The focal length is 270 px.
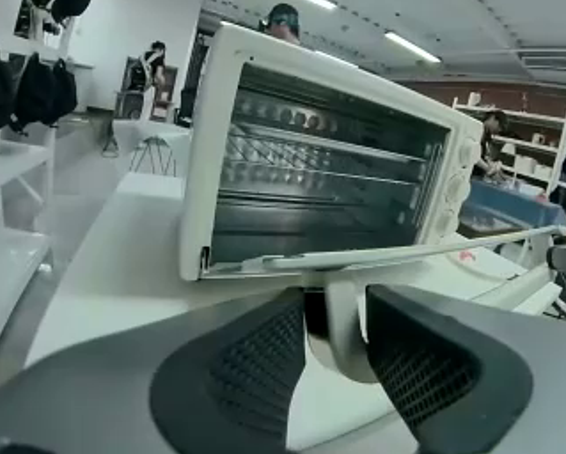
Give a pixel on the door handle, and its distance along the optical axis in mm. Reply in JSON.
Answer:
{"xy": [346, 328], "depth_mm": 108}

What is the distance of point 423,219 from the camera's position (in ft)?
1.297

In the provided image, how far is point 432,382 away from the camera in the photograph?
0.071 meters

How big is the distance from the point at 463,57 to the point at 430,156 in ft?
15.375

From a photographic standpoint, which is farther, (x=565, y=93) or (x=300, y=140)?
(x=565, y=93)

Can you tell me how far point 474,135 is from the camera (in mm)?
342

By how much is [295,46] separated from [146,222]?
1.129 ft

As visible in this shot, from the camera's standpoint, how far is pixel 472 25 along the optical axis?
2.353 m

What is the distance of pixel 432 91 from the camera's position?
159.90 inches

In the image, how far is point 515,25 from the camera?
76.23 inches

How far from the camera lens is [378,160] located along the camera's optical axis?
1.156 ft

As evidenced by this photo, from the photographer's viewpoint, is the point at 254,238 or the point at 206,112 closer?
the point at 206,112

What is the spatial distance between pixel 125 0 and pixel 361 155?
5.010 m

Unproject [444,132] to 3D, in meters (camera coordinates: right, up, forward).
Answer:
(0.242, 0.135, 0.338)

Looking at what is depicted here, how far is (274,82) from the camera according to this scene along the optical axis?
0.802ft

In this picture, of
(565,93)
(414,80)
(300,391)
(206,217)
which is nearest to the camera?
(300,391)

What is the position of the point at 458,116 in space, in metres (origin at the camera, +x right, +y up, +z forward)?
(0.261, 0.157, 0.321)

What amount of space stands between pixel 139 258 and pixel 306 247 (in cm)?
21.8
